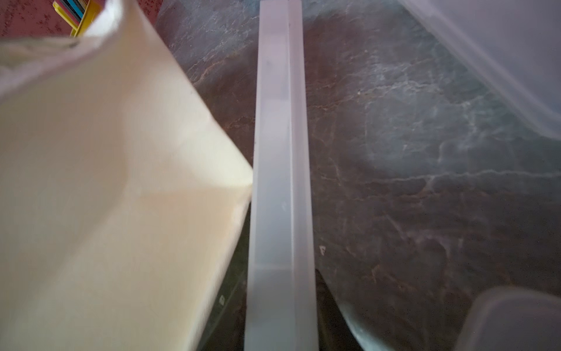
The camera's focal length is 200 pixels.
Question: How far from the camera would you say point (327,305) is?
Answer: around 7.1 centimetres

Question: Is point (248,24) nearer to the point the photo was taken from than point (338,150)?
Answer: nope

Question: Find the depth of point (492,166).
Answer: around 10.1 centimetres

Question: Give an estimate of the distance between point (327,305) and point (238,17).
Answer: around 32.6 centimetres

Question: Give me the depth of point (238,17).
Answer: around 27.3 centimetres

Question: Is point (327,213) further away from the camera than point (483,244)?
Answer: yep

